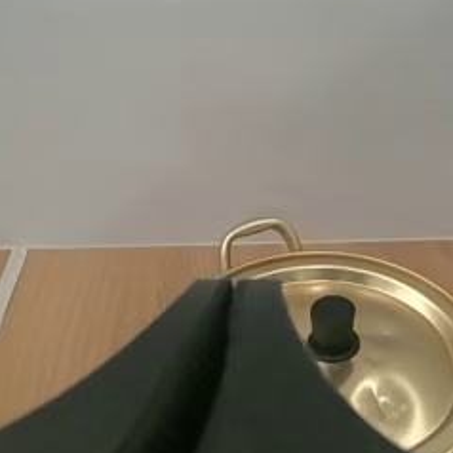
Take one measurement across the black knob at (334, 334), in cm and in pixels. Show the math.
Physical span ≈ 3.3 cm
Endpoints: (334, 295), (334, 362)
Span in the image = 362 - 295 = 67 px
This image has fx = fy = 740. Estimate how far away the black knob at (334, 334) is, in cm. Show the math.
Depth = focal length × physical span / span in the image = 740 × 3.3 / 67 = 36.4 cm
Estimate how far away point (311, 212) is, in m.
0.586
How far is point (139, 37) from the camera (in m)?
0.504
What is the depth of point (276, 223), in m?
0.464
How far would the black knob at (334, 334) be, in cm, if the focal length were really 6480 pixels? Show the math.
Depth = focal length × physical span / span in the image = 6480 × 3.3 / 67 = 319.2 cm
